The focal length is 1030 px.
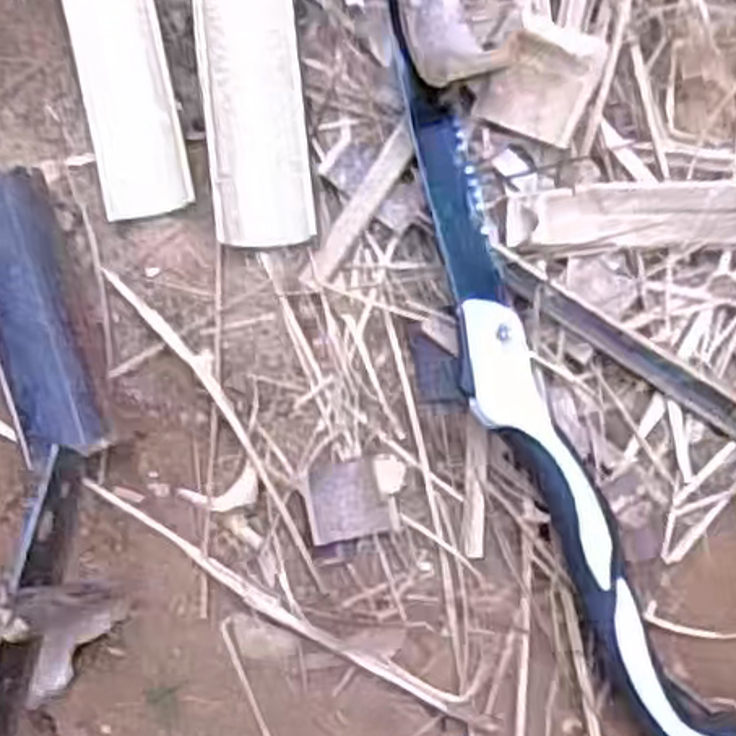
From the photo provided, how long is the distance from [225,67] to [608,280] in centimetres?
28.0

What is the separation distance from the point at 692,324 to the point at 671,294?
0.023 meters

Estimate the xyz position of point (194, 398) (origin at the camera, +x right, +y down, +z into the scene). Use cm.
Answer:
(-11.3, 2.0, 67.1)

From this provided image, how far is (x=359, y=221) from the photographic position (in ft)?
2.223

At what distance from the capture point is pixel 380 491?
64.9 centimetres

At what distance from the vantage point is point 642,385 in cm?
66.9

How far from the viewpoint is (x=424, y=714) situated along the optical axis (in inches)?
25.43

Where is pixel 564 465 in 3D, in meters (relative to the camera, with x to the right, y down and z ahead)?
(0.120, 0.059, 0.624)

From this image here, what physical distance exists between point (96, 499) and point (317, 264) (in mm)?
210

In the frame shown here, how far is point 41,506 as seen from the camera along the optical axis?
0.518 meters

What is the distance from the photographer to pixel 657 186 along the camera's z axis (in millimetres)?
662

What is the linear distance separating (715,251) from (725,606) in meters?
0.231

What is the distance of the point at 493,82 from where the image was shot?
25.97 inches

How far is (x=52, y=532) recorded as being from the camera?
535 mm

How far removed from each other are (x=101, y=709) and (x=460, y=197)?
0.398 m

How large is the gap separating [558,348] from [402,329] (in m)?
0.103

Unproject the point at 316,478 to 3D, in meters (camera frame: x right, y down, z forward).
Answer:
(-0.033, 0.070, 0.646)

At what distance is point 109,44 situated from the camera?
664 mm
